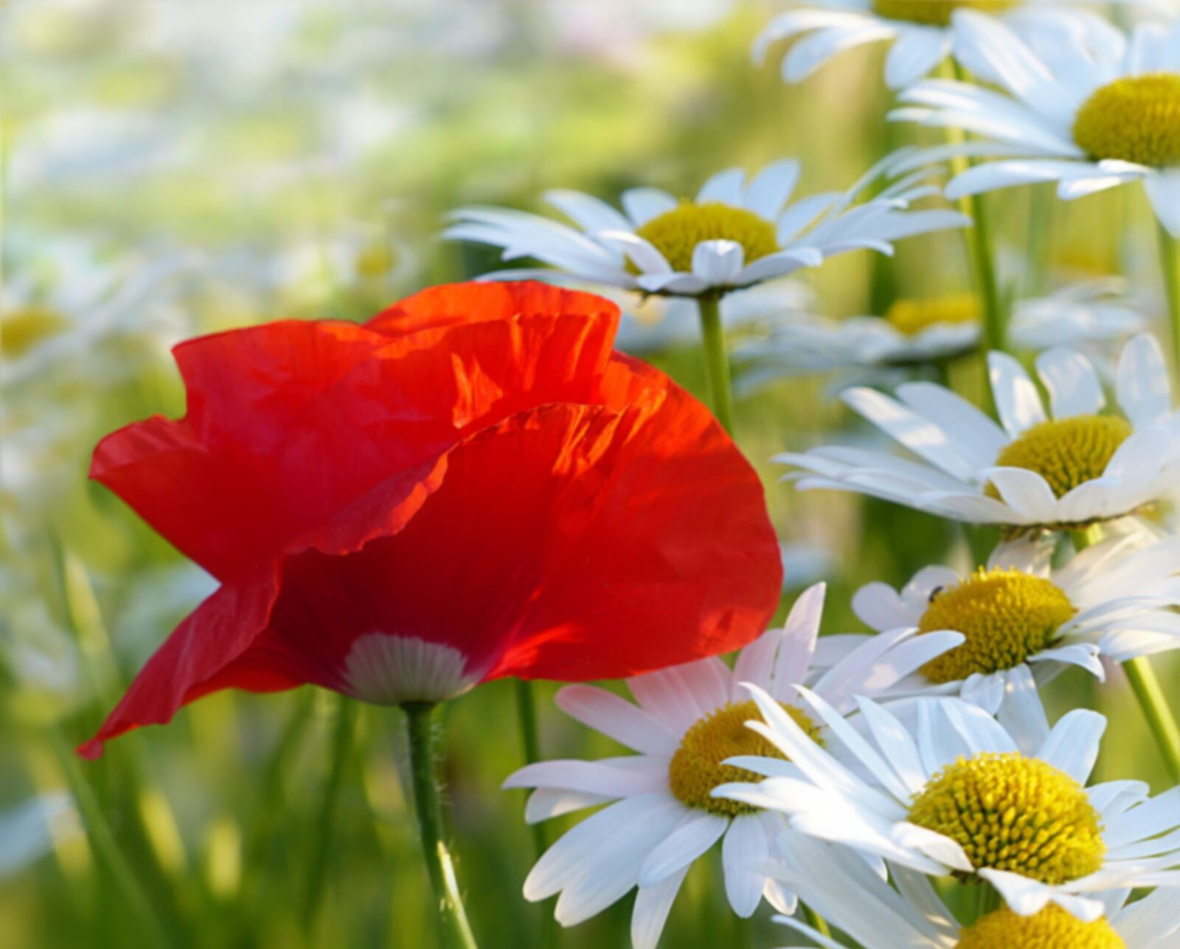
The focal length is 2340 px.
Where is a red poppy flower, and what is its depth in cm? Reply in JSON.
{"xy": [442, 505], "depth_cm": 20.8}
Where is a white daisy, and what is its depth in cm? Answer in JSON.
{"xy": [706, 230], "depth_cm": 27.9}
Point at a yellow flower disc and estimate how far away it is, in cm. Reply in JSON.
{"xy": [1014, 816], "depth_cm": 18.9}
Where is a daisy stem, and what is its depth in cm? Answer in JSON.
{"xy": [982, 253], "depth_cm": 28.7}
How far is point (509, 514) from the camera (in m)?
0.21
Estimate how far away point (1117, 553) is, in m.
0.23
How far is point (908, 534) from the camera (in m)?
0.38
